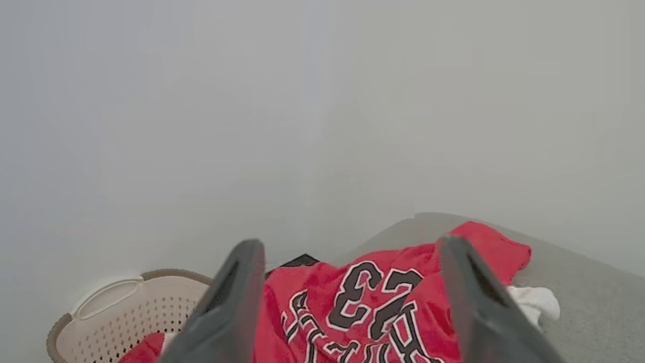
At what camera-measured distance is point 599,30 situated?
0.58 m

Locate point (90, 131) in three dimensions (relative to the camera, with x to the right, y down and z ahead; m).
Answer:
(-0.300, -0.065, 0.591)

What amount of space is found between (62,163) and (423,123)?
550mm

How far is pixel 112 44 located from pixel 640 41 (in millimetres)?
687

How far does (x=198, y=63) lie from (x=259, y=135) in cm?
18.2

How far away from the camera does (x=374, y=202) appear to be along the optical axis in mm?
885

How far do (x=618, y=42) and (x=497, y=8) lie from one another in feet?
0.58

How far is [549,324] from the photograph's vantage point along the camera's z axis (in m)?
0.36

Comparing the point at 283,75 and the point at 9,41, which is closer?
the point at 9,41

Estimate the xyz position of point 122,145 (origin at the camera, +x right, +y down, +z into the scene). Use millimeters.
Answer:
(-275, -50, 628)

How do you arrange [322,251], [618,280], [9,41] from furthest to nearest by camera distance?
1. [322,251]
2. [9,41]
3. [618,280]

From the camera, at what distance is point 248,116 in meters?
0.77

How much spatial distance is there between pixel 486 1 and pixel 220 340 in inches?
27.74

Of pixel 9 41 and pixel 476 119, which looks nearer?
pixel 9 41

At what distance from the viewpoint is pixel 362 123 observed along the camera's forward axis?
2.797 feet

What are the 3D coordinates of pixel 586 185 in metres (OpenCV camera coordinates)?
(0.399, 0.006, 0.638)

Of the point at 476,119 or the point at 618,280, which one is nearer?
the point at 618,280

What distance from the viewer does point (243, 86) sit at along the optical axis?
73.9 cm

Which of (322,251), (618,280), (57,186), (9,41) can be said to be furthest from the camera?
(322,251)

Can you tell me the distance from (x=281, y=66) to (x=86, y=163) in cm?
34.6

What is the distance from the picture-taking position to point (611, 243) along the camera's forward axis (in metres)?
0.63

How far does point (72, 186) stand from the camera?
1.968ft

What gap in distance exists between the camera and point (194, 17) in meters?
0.64
